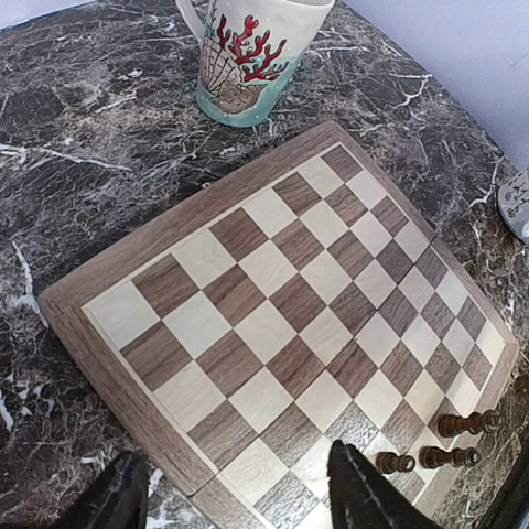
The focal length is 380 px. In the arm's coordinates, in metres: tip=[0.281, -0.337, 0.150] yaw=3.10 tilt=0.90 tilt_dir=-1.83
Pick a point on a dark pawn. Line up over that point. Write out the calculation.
Dark pawn: at (433, 457)
Going straight down, the gripper lands at: (184, 452)
Error right in the picture ≈ 0.163 m
Error up in the picture ≈ -0.018 m
Picture right, in the arm's axes = (cos(yaw), sin(yaw)) = (cos(3.10), sin(3.10)) = (-0.999, 0.042)
Picture up, in the arm's axes = (-sin(yaw), cos(yaw)) = (-0.042, -0.999)
Move = error right * picture right + error up * picture up = 0.163 * (-0.999, 0.042) + (-0.018) * (-0.042, -0.999) = (-0.162, 0.025) m
New position = tip + move = (0.281, -0.337) + (-0.162, 0.025) = (0.119, -0.312) m
Distance to move = sqrt((-0.162)^2 + 0.025^2) = 0.164 m
Lined up already (within 0.02 m)? 0.164 >= 0.02, so no
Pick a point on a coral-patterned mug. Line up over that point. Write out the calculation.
Coral-patterned mug: at (255, 41)
Going straight down, the gripper lands at: (184, 452)
Error right in the picture ≈ 0.028 m
Error up in the picture ≈ 0.259 m
Picture right, in the arm's axes = (cos(yaw), sin(yaw)) = (cos(3.10), sin(3.10)) = (-0.999, 0.042)
Picture up, in the arm's axes = (-sin(yaw), cos(yaw)) = (-0.042, -0.999)
Move = error right * picture right + error up * picture up = 0.028 * (-0.999, 0.042) + 0.259 * (-0.042, -0.999) = (-0.039, -0.258) m
New position = tip + move = (0.281, -0.337) + (-0.039, -0.258) = (0.242, -0.595) m
Distance to move = sqrt((-0.039)^2 + (-0.258)^2) = 0.261 m
Lined up already (within 0.02 m)? 0.261 >= 0.02, so no
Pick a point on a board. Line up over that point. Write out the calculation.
Board: at (289, 314)
Going straight down, the gripper lands at: (184, 452)
Error right in the picture ≈ 0.065 m
Error up in the picture ≈ 0.085 m
Picture right, in the arm's axes = (cos(yaw), sin(yaw)) = (cos(3.10), sin(3.10)) = (-0.999, 0.042)
Picture up, in the arm's axes = (-sin(yaw), cos(yaw)) = (-0.042, -0.999)
Move = error right * picture right + error up * picture up = 0.065 * (-0.999, 0.042) + 0.085 * (-0.042, -0.999) = (-0.069, -0.082) m
New position = tip + move = (0.281, -0.337) + (-0.069, -0.082) = (0.212, -0.419) m
Distance to move = sqrt((-0.069)^2 + (-0.082)^2) = 0.107 m
Lined up already (within 0.02 m)? 0.107 >= 0.02, so no
